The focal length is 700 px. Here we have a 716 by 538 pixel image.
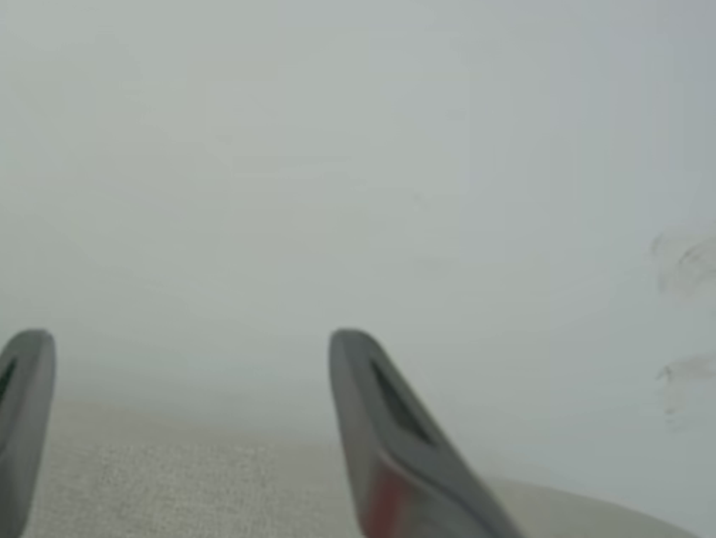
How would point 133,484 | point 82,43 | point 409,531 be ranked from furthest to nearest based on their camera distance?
point 82,43
point 133,484
point 409,531

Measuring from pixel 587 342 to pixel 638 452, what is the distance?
0.111 metres

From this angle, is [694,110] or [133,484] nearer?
[133,484]

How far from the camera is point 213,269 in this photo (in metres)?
0.567

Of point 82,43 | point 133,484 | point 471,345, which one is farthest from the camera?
point 471,345

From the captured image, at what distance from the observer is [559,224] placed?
563mm

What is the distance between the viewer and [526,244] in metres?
0.567

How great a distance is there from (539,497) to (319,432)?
0.216 m

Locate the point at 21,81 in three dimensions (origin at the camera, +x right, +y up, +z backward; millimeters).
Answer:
(-260, 150, -511)

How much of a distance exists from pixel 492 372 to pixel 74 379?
1.188ft

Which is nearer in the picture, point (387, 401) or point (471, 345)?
point (387, 401)

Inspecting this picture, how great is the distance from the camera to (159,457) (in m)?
0.373

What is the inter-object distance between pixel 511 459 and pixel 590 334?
4.95 inches

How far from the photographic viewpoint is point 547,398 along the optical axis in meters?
0.611

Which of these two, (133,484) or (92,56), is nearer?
(133,484)

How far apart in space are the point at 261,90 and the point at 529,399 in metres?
0.329

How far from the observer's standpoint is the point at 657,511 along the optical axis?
0.648 m

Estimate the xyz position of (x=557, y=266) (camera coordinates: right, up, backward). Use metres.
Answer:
(0.144, 0.002, -0.573)

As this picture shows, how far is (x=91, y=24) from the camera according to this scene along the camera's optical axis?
0.501m

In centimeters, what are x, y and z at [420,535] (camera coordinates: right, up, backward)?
(0.7, -2.9, -7.8)

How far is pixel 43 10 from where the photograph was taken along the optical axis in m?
0.495

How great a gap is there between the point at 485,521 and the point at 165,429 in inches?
14.11

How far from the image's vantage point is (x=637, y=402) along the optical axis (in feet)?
2.007
